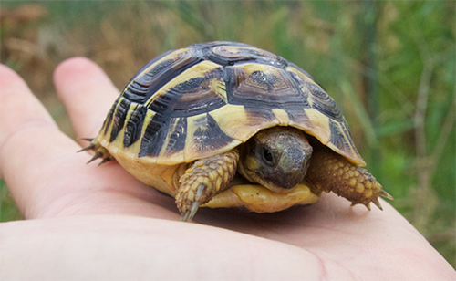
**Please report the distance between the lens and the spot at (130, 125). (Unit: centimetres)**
13.8 centimetres

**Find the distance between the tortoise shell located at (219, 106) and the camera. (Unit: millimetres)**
127 millimetres

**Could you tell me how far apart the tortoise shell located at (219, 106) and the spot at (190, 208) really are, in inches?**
0.9 inches

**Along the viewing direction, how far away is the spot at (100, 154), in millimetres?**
158 millimetres

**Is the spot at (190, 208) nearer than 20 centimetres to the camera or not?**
Yes

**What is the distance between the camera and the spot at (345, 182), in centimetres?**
13.3 centimetres

